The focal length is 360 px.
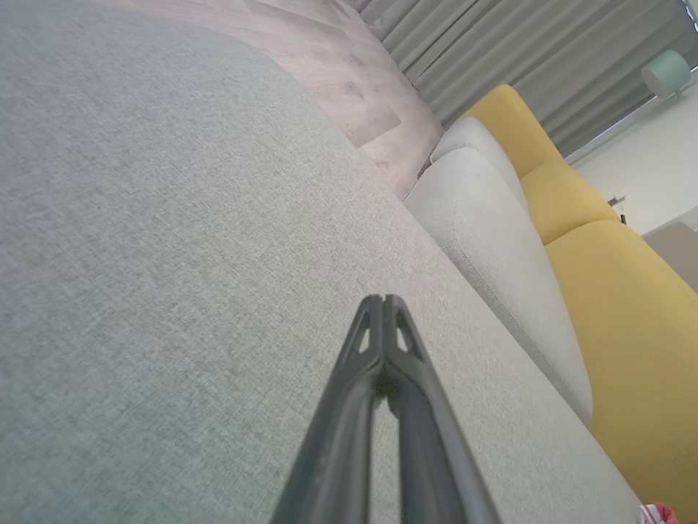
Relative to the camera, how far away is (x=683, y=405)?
640mm

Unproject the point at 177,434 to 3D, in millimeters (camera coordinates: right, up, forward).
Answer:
(-59, -60, 123)

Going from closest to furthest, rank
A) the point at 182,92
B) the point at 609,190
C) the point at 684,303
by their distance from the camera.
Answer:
the point at 182,92 < the point at 684,303 < the point at 609,190

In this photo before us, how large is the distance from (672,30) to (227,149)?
13.132 feet

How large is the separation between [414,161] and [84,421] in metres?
2.01

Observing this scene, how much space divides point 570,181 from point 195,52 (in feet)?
7.17

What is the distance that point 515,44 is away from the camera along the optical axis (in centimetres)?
297.7

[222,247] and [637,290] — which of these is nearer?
[222,247]

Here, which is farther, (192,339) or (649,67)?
(649,67)

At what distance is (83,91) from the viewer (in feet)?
0.59

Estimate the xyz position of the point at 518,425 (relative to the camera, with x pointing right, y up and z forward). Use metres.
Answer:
(0.143, -0.139, 0.283)

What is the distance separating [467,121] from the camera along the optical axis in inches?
89.99

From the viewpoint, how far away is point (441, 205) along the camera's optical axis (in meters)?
0.78

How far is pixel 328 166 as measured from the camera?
0.31 meters

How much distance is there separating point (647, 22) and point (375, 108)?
2598 millimetres

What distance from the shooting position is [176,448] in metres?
0.12

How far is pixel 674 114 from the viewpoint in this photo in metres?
2.33

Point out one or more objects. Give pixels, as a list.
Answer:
- garment (660, 514)
